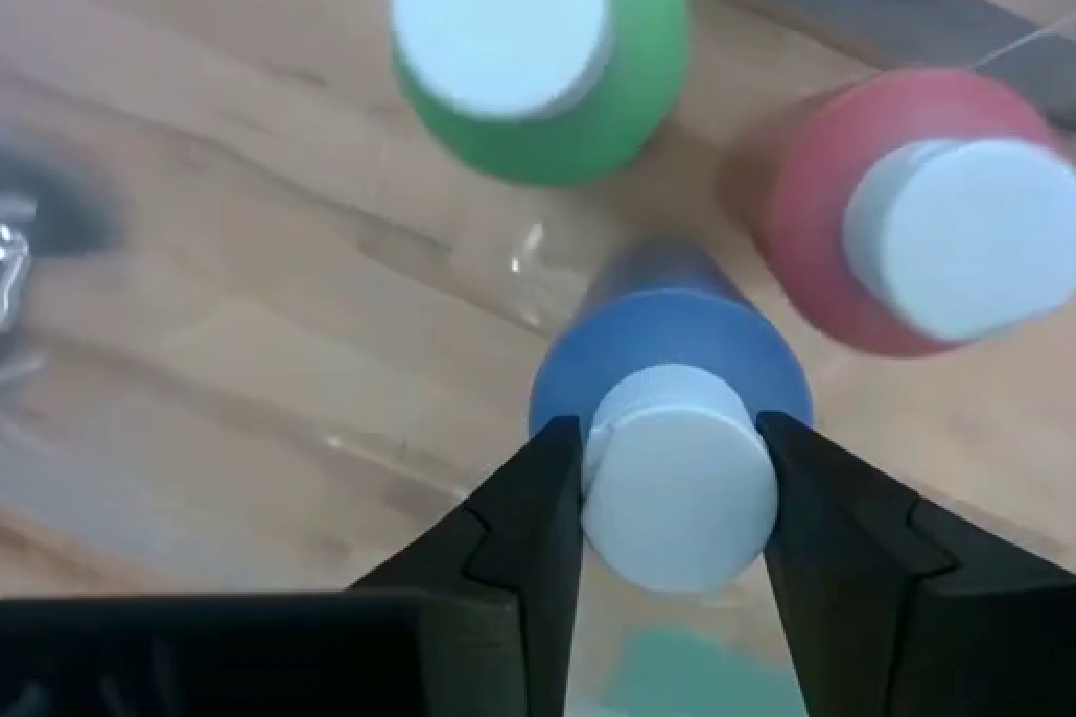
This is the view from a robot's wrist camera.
In a NumPy image array indexed as img[row, col] with row 0 at the top, is the row index of the green bottle at x=540, y=47 larger than that of the pink-red bottle at x=905, y=193?
No
If the gripper were directly over the pink-red bottle at x=905, y=193 but should be over the green bottle at x=540, y=47, which way should it shift to correct the error, right or left?
Left
After a 90-degree clockwise rotation of the image, is the pink-red bottle at x=905, y=193 positioned above or below the green bottle at x=540, y=47?
Below
If a waterline drawn on the image rose steadily from its bottom edge, which of the pink-red bottle at x=905, y=193 or the green bottle at x=540, y=47 would it reach last?
The green bottle
